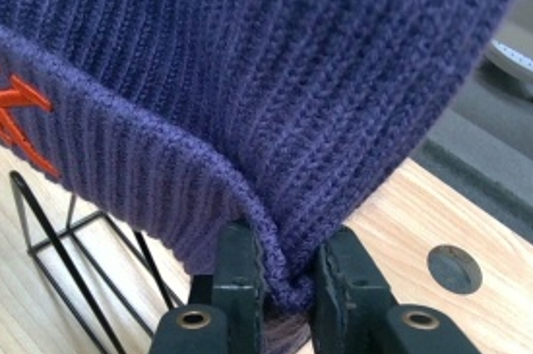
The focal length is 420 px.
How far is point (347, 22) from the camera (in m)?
0.064
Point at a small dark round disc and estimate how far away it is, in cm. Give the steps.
Position in the image: (454, 267)
Opposite edges: (433, 248), (475, 290)
Apparent size = √((475 - 433)² + (290 - 248)²) = 59 px
Physical size ≈ 4.9 cm
Distance from the camera = focal length · physical size / apparent size = 420 · 4.9 / 59 = 34.9 cm
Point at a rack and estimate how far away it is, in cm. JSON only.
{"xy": [80, 264], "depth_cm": 32.6}
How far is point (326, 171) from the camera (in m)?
0.077
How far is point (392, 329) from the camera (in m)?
0.065
